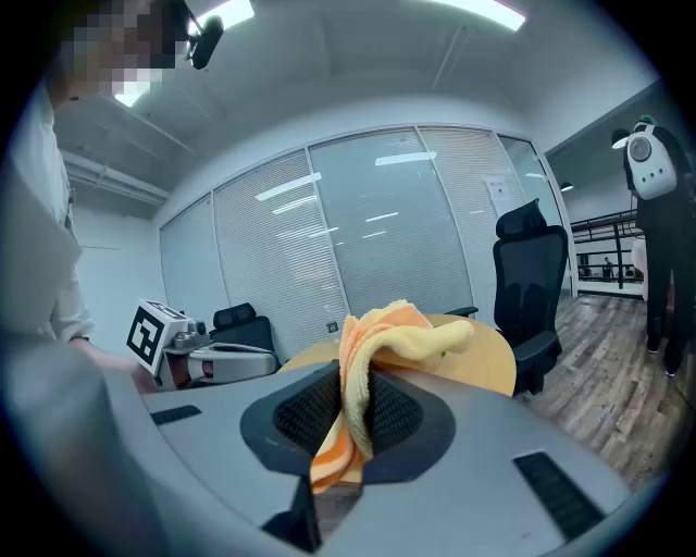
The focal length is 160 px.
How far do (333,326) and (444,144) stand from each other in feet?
6.740

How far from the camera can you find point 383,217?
4.365 feet

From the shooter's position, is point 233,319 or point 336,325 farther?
point 233,319

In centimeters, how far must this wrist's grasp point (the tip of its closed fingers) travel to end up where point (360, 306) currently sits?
125.9

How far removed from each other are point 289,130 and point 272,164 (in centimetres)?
48.5

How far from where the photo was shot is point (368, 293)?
134.4cm

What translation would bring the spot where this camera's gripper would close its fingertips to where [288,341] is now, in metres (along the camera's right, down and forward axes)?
(-0.538, 0.520, 1.264)

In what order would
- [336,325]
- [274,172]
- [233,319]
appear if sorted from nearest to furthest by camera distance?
[336,325] → [233,319] → [274,172]

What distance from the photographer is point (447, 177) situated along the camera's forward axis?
4.281ft

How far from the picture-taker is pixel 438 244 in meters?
1.314

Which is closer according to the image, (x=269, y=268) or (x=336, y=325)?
(x=336, y=325)

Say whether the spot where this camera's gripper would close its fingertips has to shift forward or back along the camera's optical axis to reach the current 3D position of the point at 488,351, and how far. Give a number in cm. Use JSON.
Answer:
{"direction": "forward", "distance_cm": 33.0}

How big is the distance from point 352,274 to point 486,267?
127.8 centimetres

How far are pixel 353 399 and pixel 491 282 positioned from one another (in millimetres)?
1815

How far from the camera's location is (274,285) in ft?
4.515

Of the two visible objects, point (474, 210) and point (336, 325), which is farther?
point (474, 210)

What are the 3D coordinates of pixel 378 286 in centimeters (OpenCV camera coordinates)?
(24.2, 7.8, 134.0)

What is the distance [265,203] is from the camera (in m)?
1.381

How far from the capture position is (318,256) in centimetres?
135.7

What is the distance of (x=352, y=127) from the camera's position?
4.422 ft

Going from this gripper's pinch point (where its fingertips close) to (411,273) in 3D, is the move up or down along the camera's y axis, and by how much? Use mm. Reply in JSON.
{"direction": "up", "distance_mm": 83}

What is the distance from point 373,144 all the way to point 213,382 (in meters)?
1.891

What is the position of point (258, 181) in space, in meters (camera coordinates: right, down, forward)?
(-0.915, -0.963, 1.389)

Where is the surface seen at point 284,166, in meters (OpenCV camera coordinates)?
(-0.639, -1.081, 1.375)

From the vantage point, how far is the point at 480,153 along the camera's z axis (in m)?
1.293

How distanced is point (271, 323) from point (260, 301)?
221mm

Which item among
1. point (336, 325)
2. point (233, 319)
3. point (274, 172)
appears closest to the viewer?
point (336, 325)
